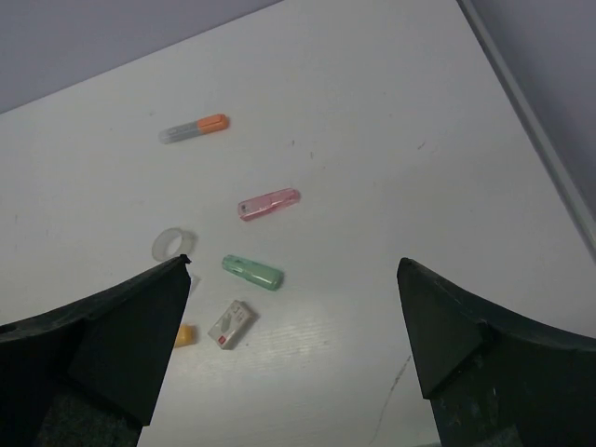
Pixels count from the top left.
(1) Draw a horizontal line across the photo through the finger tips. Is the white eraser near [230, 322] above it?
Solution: No.
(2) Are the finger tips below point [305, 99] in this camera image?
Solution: Yes.
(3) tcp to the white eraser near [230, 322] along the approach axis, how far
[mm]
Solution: 111 mm.
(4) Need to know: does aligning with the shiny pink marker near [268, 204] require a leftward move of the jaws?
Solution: Yes.
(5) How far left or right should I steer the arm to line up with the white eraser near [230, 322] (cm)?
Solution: 8.8 cm left.
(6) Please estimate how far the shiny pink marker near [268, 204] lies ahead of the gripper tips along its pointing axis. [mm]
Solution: 252 mm.
